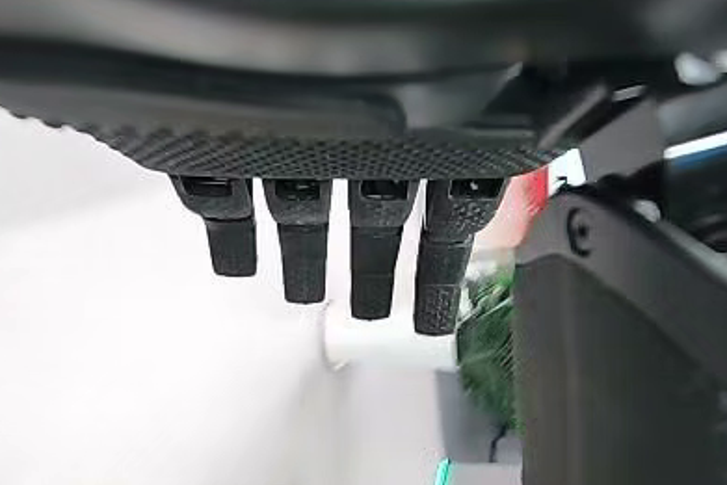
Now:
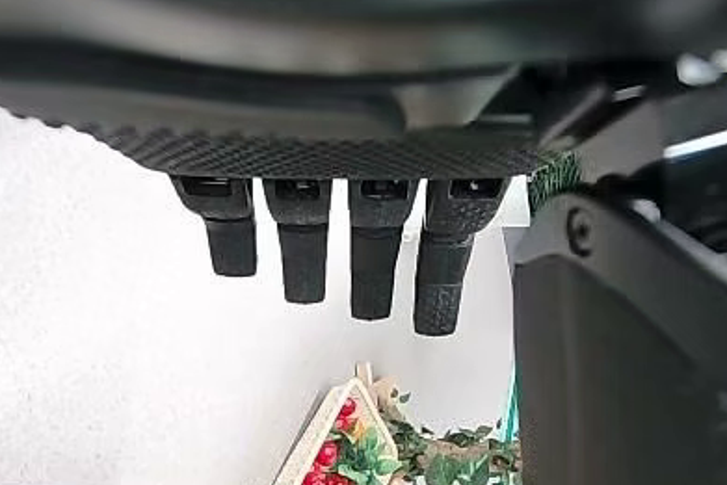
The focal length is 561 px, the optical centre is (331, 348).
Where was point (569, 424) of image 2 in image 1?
on the gripper
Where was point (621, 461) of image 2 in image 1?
on the gripper
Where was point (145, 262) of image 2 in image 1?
[59, 382]
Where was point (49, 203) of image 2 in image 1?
out of view
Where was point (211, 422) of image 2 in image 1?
out of view
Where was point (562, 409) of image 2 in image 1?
on the gripper
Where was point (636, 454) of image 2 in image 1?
on the gripper
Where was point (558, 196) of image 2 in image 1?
on the gripper
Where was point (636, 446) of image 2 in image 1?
on the gripper
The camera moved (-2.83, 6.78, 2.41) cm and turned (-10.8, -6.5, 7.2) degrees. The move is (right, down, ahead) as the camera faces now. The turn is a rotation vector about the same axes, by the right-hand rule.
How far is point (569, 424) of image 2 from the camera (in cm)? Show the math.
Same point in image 1: it moves with the camera, so can't triangulate
Estimated depth ≈ 7.1 cm
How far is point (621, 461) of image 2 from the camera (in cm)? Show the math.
Same point in image 1: it moves with the camera, so can't triangulate
Estimated depth ≈ 6.5 cm
